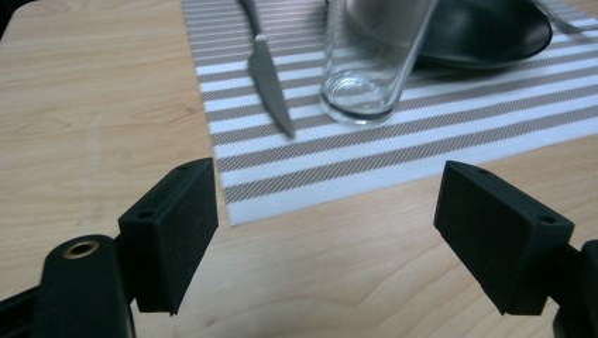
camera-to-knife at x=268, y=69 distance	246 mm
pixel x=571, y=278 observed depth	64 mm
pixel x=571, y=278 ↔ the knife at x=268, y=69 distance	225 mm
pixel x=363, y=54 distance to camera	177 mm
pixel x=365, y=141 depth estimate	209 mm
